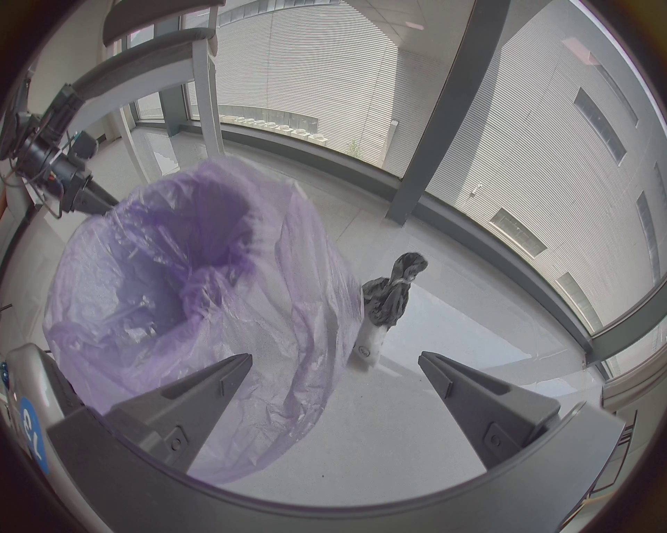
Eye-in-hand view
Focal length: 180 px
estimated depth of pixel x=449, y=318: 368mm
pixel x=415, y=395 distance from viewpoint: 276mm
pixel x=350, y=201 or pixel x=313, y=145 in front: Pixel x=350, y=201
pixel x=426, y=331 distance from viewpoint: 348mm
